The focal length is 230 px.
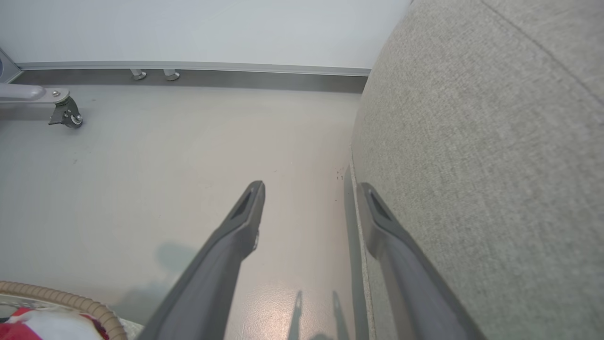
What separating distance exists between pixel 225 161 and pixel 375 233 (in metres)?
0.46

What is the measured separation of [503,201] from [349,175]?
0.39 meters

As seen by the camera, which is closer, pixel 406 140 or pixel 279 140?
pixel 406 140

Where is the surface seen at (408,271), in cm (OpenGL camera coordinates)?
(3.1, -2.5, -6.7)

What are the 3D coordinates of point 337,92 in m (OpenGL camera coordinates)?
(0.098, 0.259, -0.646)

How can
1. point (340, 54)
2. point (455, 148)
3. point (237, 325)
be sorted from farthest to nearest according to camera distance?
point (340, 54)
point (237, 325)
point (455, 148)

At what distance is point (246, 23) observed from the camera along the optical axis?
490mm

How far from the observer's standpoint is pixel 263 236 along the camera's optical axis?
40.4 centimetres

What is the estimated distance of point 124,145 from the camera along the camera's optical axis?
0.52 metres

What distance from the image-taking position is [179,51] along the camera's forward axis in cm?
54.5

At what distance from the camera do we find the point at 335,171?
1.599ft

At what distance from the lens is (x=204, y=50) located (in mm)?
540

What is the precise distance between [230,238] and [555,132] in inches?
5.19

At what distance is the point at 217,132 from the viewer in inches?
21.55

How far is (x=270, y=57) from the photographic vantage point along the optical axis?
1.802 feet

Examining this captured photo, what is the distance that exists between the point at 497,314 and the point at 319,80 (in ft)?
2.26

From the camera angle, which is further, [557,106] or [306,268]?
[306,268]

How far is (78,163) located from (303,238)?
20.34 inches

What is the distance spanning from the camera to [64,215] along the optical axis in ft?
1.37

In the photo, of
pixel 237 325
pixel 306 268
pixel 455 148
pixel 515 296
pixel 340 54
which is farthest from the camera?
pixel 340 54

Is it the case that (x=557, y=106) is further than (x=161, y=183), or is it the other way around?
(x=161, y=183)

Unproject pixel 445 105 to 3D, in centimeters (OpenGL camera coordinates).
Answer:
(8.6, 4.9, -13.9)

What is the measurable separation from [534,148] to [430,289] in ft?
0.27
